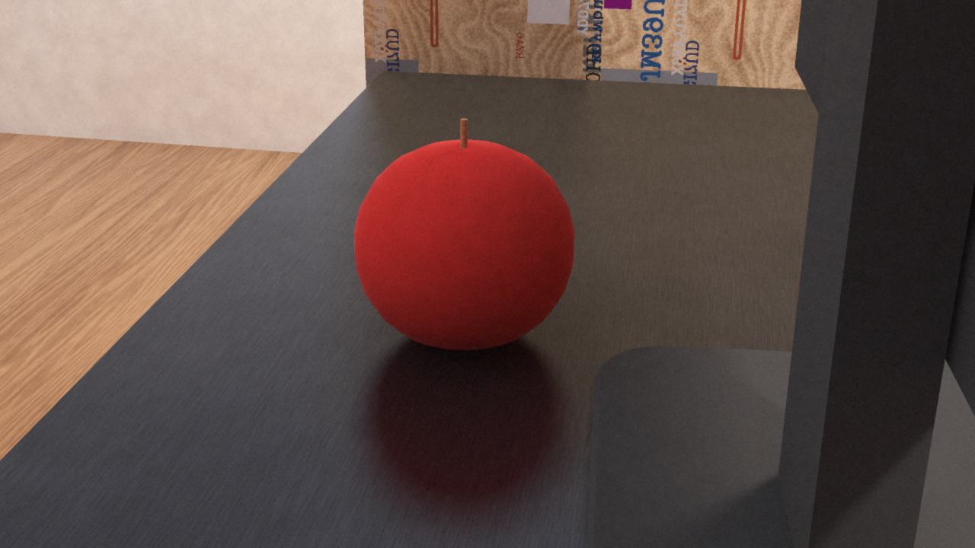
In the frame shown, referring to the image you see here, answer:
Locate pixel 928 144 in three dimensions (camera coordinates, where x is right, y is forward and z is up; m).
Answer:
(0.094, 0.265, 0.027)

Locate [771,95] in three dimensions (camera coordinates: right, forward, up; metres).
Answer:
(0.179, 0.786, 0.112)

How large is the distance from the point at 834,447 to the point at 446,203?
0.168 metres

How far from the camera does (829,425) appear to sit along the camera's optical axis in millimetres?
294

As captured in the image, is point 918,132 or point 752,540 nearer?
point 918,132

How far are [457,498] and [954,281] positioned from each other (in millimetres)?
159

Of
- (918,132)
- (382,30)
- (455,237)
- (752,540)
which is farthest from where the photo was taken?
(382,30)

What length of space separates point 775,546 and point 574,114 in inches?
17.64

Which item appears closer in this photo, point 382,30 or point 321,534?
point 321,534

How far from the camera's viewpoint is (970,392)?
0.269 m

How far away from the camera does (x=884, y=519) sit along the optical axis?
302 millimetres

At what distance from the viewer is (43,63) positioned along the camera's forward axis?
11.445ft

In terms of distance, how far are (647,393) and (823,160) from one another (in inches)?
4.81

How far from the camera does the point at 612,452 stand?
14.70 inches

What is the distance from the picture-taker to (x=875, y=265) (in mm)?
277

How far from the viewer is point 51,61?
348.1cm

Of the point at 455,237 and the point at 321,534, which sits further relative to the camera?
the point at 455,237

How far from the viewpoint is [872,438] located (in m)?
0.294

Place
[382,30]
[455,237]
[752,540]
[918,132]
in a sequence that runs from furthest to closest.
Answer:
[382,30] > [455,237] > [752,540] > [918,132]

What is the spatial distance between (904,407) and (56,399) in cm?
205.4

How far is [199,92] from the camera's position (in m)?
3.428

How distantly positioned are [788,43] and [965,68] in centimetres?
55.0

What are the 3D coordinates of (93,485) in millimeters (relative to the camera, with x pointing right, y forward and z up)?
(-118, 374, -63)
